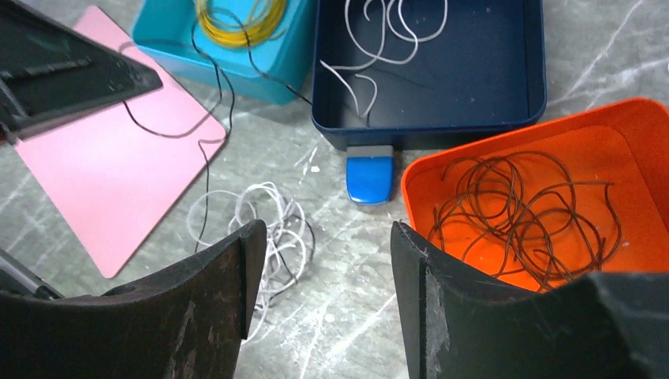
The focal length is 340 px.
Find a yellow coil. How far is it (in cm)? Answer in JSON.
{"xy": [226, 35], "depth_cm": 38.4}
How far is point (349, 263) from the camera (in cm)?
31.8
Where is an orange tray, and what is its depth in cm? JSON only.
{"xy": [607, 141], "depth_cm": 27.9}
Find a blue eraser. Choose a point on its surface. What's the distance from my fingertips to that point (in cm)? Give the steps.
Where the fingertips would meet: at (327, 231), depth ≈ 14.9 cm
Blue eraser: at (370, 162), depth ≈ 30.7 cm
Ahead = object depth - fingertip depth = 30.7 - 14.9 = 15.8 cm
Right of the fingertips ≈ 3.2 cm
Down from the fingertips ≈ -4.2 cm
Distance = √(ahead² + right² + down²) = √(15.8² + 3.2² + (-4.2)²) = 16.7 cm
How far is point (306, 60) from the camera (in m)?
0.354
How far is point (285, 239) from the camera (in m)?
0.338
